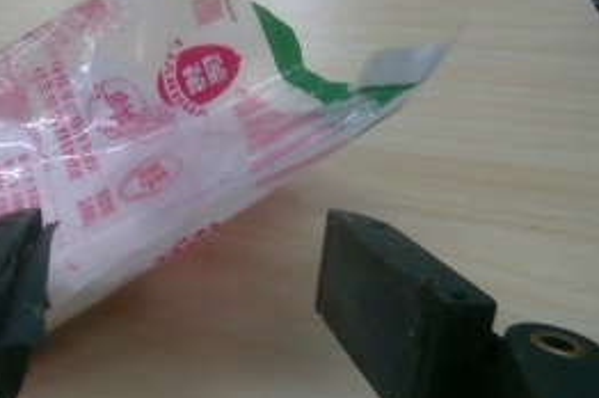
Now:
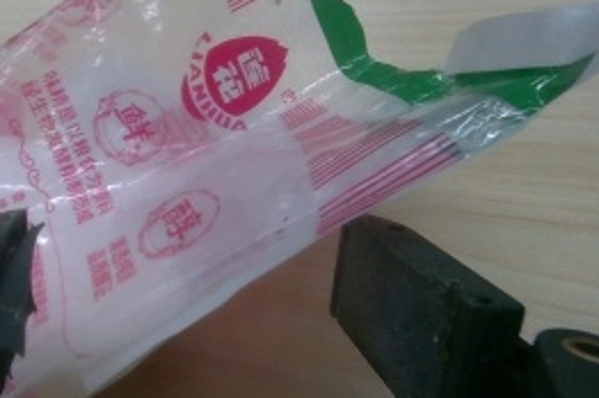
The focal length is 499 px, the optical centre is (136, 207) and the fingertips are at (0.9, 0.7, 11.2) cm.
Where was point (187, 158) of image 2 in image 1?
[159, 134]
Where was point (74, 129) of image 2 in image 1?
[71, 107]
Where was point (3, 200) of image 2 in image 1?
[11, 159]
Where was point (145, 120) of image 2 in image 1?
[128, 103]
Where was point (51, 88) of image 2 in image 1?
[56, 73]
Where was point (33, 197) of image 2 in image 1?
[35, 158]
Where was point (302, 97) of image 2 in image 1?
[251, 94]
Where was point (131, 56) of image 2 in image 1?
[120, 53]
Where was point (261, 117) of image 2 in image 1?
[219, 108]
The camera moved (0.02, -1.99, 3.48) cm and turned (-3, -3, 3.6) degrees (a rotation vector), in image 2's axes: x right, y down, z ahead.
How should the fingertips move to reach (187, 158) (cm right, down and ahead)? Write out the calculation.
Match in image 1: (159, 134)
Lens distortion: small
Corrected for the turn = (159, 134) rotated by (3, 3, -3.6) degrees = (180, 105)
Parallax in y = 105 - 158 = -53 px
Pixels from centre = 105 - 207 = -102 px
Depth = (focal length · move down - pixels from centre · move ahead) / parallax = (499 · (-1.99) - (-102) · 3.48) / (-53) = (-993.01 - (-354.96)) / (-53) = -638.05 / (-53) = 12.0 cm
Right of the camera = (x - centre x) · depth / focal length = (187 - 136) · 12.0 / 499 = 1.2 cm
Down from the camera = (y - centre y) · depth / focal length = (158 - 207) · 12.0 / 499 = -1.2 cm
From the fingertips = (right, down, depth) - fingertips = (1.2, -1.2, 12.0) - (0.9, 0.7, 11.2) = (0.3, -1.9, 0.8) cm
If I closed now, would that point be between the fingertips? maybe
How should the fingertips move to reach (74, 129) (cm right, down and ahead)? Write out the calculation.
Match in image 1: (71, 107)
Lens distortion: small
Corrected for the turn = (71, 107) rotated by (3, 3, -3.6) degrees = (90, 84)
Parallax in y = 84 - 129 = -45 px
Pixels from centre = 84 - 207 = -123 px
Depth = (focal length · move down - pixels from centre · move ahead) / parallax = (499 · (-1.99) - (-123) · 3.48) / (-45) = (-993.01 - (-428.04)) / (-45) = -564.97 / (-45) = 12.6 cm
Right of the camera = (x - centre x) · depth / focal length = (74 - 136) · 12.6 / 499 = -1.6 cm
Down from the camera = (y - centre y) · depth / focal length = (129 - 207) · 12.6 / 499 = -2.0 cm
From the fingertips = (right, down, depth) - fingertips = (-1.6, -2.0, 12.6) - (0.9, 0.7, 11.2) = (-2.5, -2.7, 1.4) cm
If I closed now, would that point be between the fingertips? no
